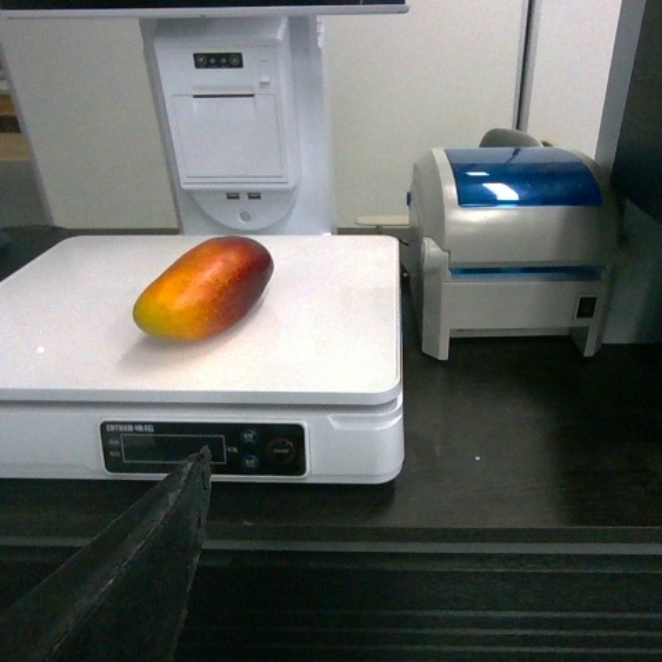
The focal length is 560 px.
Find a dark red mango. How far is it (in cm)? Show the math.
Position in the image: (206, 288)
Opposite edges: (176, 259), (235, 323)
Apparent size = sqrt((235 - 176)^2 + (323 - 259)^2) = 87 px
True size: about 5.9 cm
Distance from the camera = focal length * true size / apparent size = 560 * 5.9 / 87 = 38.0 cm
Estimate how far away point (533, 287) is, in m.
0.50
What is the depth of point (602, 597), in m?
0.40
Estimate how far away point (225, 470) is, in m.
0.36
